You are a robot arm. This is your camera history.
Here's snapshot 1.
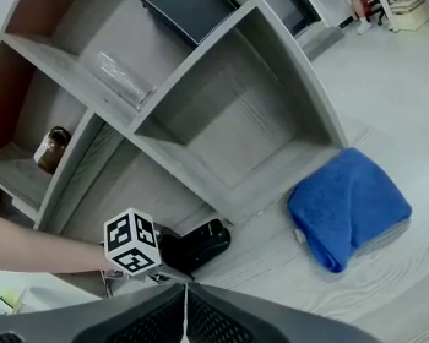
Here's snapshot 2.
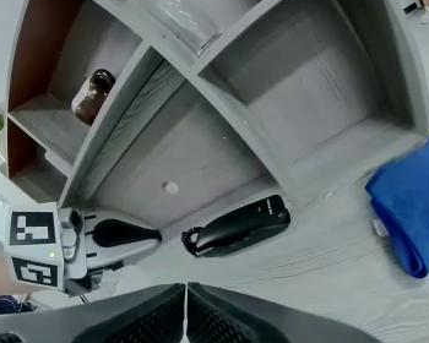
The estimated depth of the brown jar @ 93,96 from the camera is 28.2 cm.
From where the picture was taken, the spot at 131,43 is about 30.0 cm away.
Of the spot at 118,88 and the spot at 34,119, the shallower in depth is the spot at 118,88.
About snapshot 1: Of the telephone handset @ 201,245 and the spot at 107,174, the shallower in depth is the telephone handset @ 201,245.
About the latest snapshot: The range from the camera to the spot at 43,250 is 13.3 cm.
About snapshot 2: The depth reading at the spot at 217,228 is 32.6 cm.
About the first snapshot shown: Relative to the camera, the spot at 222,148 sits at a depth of 43.6 cm.
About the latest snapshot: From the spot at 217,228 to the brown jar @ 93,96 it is 32.9 cm.
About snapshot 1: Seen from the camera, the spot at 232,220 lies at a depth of 36.5 cm.
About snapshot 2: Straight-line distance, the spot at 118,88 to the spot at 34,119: 27.3 cm.
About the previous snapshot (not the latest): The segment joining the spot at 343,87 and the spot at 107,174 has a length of 60.0 cm.
